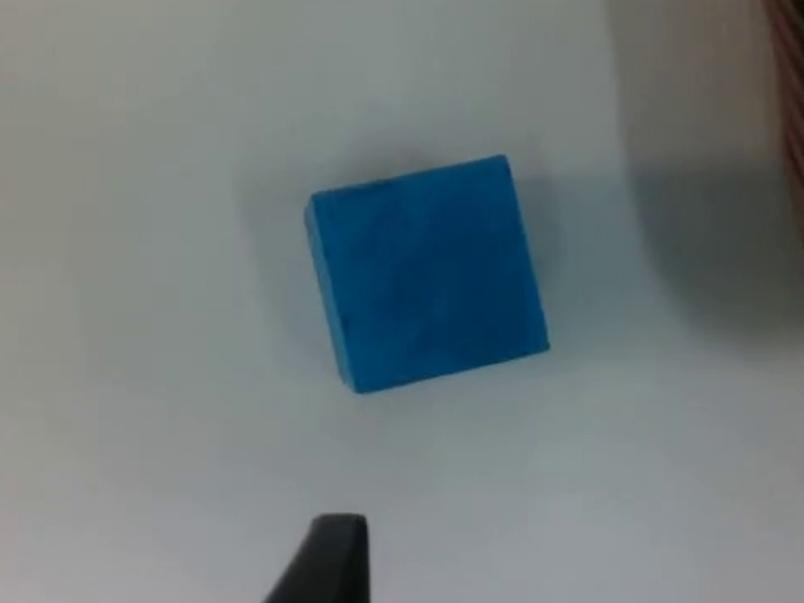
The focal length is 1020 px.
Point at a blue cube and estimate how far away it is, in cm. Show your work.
Pixel: (427, 272)
Opposite edges: (404, 176), (448, 374)
Apparent size = √((448 − 404)² + (374 − 176)²) = 203 px
Physical size ≈ 4.7 cm
Distance = focal length × physical size / apparent size = 1020 × 4.7 / 203 = 23.6 cm
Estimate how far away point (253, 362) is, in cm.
28.3
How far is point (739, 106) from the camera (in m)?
0.305
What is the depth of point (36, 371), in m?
0.275
